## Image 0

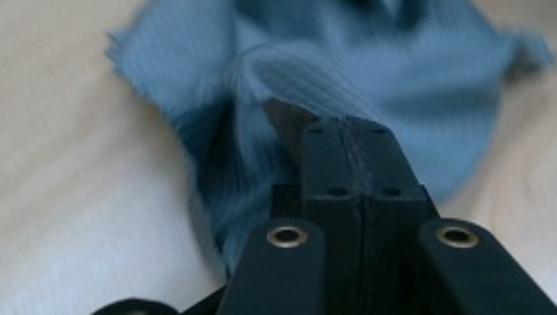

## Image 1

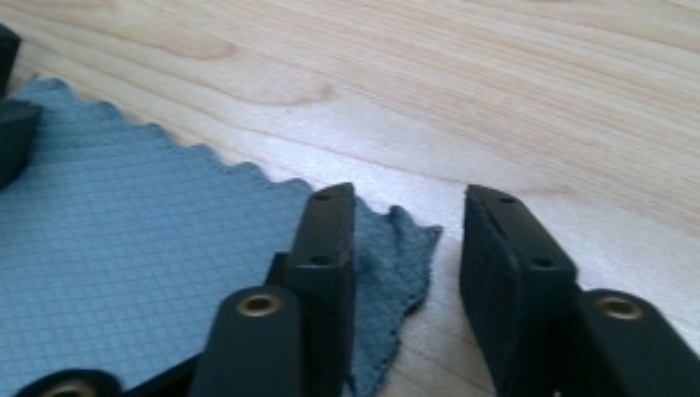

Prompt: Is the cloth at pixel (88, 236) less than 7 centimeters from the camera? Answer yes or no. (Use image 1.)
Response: no

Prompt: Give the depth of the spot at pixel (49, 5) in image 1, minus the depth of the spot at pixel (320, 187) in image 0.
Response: 8.1 centimeters

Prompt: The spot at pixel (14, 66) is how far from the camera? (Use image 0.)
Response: roughly 18.3 centimeters

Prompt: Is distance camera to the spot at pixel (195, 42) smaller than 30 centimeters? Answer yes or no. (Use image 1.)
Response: yes

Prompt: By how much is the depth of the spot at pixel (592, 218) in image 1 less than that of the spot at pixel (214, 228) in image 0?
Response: 3.0 centimeters

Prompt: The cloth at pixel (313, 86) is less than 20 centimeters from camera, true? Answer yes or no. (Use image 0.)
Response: yes

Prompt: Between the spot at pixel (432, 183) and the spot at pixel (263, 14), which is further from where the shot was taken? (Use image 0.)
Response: the spot at pixel (263, 14)

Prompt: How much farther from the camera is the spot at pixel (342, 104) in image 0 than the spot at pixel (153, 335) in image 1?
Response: 2.1 centimeters

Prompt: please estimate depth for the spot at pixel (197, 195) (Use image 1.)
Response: roughly 12.4 centimeters

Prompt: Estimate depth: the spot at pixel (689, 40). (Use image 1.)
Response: roughly 13.3 centimeters

